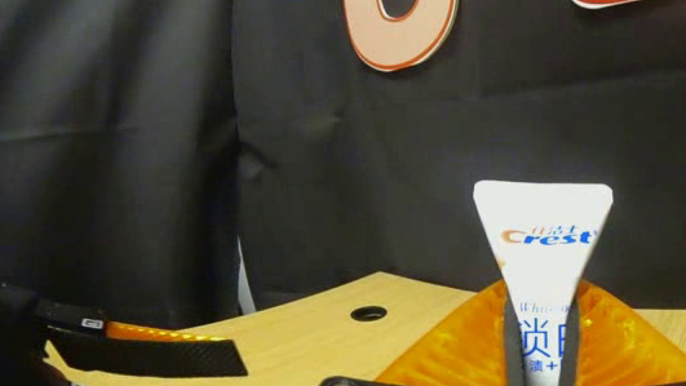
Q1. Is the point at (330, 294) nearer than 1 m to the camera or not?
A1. yes

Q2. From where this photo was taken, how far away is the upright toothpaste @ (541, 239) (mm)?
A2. 130

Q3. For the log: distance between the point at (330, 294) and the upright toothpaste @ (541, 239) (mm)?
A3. 554

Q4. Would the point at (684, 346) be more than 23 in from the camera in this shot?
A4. no

